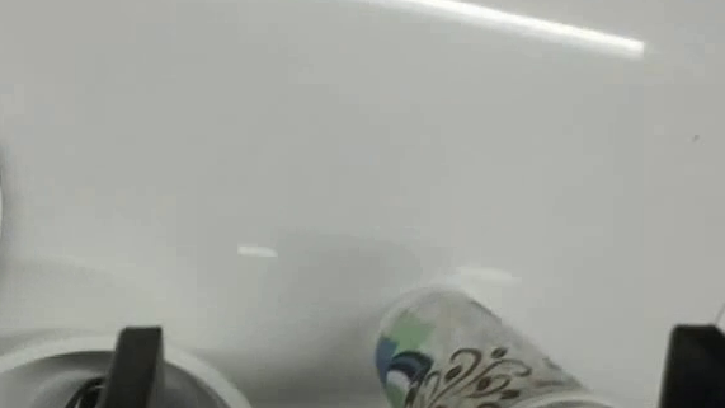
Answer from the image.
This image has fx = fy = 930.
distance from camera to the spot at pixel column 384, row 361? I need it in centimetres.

44.0 centimetres from the camera.

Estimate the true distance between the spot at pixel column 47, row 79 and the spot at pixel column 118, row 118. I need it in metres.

Estimated: 0.032 metres.

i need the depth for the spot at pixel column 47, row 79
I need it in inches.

The camera is 13.7 inches from the spot at pixel column 47, row 79.

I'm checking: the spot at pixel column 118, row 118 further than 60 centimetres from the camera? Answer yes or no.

No.

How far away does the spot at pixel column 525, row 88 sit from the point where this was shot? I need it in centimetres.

That's 42.3 centimetres.

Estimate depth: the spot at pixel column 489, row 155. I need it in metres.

It's about 0.431 metres away.

